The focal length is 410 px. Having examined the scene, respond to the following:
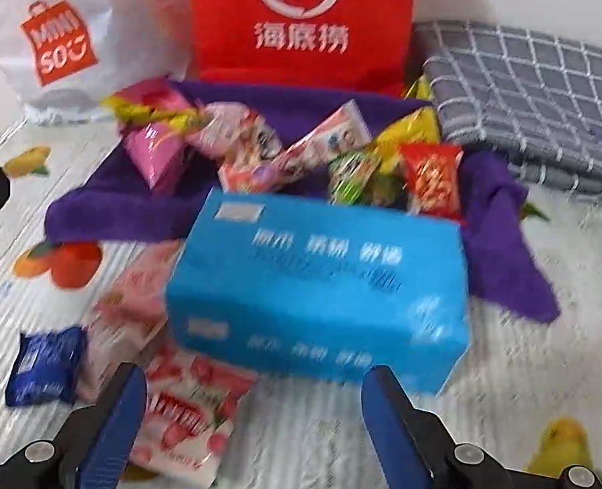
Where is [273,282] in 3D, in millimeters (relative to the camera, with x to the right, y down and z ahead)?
(-13, 19, 201)

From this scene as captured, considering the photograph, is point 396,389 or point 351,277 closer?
point 396,389

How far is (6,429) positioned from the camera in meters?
0.181

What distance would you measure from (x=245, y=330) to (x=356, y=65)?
31.6cm

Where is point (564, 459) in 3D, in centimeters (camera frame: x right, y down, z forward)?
(16.1, 12.3, 18.3)

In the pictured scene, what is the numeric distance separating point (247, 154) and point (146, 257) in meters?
0.126

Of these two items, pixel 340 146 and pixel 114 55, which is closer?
pixel 340 146

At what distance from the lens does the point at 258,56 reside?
16.12 inches

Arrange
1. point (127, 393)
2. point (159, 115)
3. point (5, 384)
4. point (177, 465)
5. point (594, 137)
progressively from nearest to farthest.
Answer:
point (127, 393) < point (177, 465) < point (5, 384) < point (159, 115) < point (594, 137)

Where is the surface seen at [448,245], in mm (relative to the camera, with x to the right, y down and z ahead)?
(83, 0, 221)

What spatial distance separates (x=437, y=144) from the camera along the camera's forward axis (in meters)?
0.318

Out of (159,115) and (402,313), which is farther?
(159,115)

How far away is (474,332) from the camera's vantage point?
0.250 m

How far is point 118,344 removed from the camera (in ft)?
0.696

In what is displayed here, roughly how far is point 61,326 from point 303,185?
21.4 cm

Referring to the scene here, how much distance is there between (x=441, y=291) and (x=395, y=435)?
12.5 centimetres

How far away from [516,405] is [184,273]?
0.209 meters

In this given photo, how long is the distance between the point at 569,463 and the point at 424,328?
13.7 cm

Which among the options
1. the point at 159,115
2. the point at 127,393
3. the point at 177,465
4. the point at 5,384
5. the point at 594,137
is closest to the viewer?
the point at 127,393

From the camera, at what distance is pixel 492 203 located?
30.5 centimetres

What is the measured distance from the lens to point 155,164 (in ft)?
0.990

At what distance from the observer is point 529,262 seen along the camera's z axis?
0.252 m

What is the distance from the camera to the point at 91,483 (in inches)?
2.41
